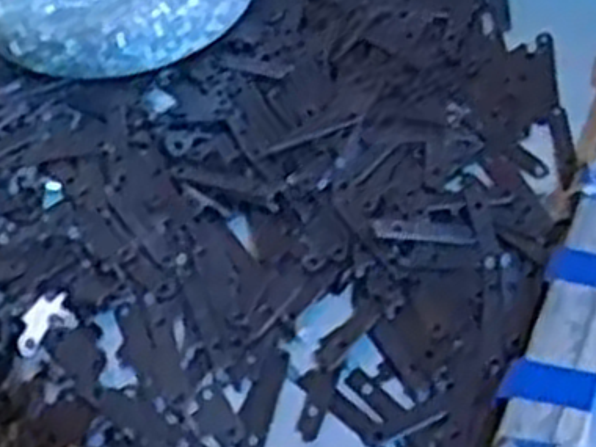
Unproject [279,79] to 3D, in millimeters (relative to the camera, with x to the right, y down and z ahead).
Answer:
(-8, -67, 575)

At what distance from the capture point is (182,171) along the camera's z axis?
54.1cm

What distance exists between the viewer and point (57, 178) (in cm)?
54.8

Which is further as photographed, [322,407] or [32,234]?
[32,234]

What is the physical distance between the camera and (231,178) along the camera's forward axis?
0.535m

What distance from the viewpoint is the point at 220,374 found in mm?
468

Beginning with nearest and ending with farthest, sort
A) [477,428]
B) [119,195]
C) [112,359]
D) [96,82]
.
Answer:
[477,428]
[112,359]
[119,195]
[96,82]

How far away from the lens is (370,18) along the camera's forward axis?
1.956 feet

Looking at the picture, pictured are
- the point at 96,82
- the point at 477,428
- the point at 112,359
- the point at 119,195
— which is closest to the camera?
the point at 477,428

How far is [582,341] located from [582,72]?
17.7 centimetres

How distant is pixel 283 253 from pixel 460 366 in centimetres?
9.3

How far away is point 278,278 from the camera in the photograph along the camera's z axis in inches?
19.53

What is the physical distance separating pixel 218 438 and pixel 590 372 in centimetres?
13.5

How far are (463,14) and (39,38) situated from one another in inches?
7.94

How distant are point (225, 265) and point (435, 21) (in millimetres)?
176

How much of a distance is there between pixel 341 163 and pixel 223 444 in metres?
0.141

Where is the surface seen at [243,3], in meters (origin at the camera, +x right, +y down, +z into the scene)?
(-0.026, -0.108, 0.607)

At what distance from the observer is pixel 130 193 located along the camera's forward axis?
0.536m

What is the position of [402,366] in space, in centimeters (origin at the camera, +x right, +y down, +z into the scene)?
(3.9, 5.3, 46.1)

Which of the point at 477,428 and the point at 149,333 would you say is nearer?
the point at 477,428

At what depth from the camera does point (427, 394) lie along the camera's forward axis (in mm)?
449

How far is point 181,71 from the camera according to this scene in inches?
23.60

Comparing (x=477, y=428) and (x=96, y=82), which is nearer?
(x=477, y=428)
